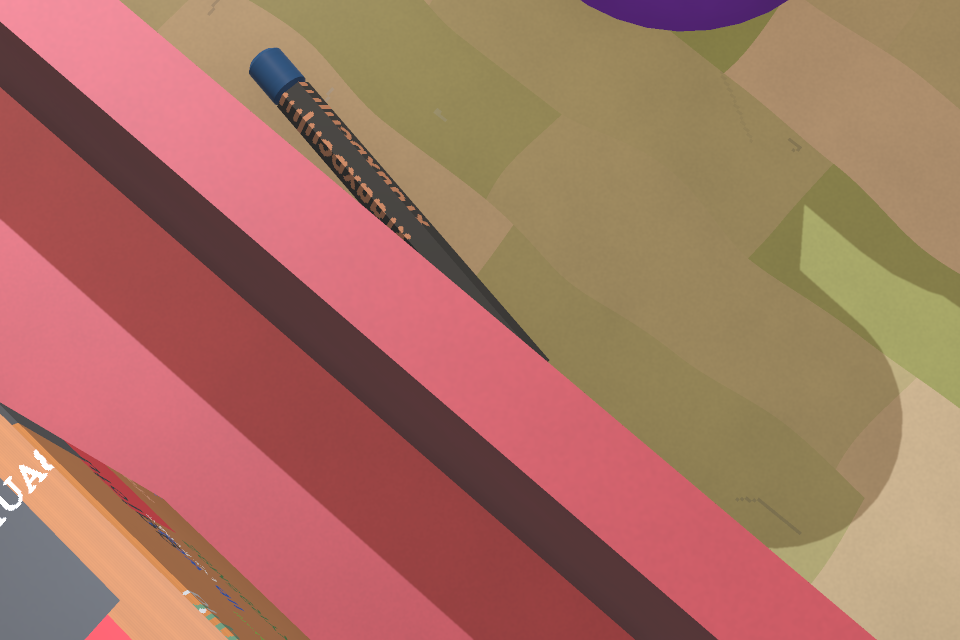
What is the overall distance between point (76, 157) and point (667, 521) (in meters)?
0.18

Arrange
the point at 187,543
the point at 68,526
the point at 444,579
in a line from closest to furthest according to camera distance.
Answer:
the point at 68,526 < the point at 187,543 < the point at 444,579

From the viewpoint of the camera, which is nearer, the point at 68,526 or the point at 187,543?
the point at 68,526

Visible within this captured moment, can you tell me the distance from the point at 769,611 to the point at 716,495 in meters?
0.12

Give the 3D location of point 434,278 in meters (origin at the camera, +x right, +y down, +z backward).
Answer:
(-0.005, -0.005, -0.159)

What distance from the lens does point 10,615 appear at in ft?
0.65

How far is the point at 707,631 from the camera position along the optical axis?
5.99 inches

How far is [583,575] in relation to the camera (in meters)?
0.22

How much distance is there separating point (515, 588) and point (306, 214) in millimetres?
127

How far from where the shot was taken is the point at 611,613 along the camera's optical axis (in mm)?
251

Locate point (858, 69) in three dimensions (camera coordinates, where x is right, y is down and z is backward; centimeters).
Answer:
(7.9, -5.3, -29.1)

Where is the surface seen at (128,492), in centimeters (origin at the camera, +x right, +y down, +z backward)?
(-6.0, 3.0, -23.7)

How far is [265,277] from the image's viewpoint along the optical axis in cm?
19.3

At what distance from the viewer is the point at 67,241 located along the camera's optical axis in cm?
28.2

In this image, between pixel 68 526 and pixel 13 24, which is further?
pixel 68 526

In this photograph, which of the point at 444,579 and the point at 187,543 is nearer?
the point at 187,543

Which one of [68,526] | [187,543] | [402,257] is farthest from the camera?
[187,543]

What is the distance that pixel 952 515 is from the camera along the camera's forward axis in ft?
0.89

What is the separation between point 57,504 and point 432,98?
126 mm

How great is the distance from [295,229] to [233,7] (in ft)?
0.49

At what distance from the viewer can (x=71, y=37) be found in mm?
166

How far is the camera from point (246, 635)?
0.20m

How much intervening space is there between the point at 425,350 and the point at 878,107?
0.546ft
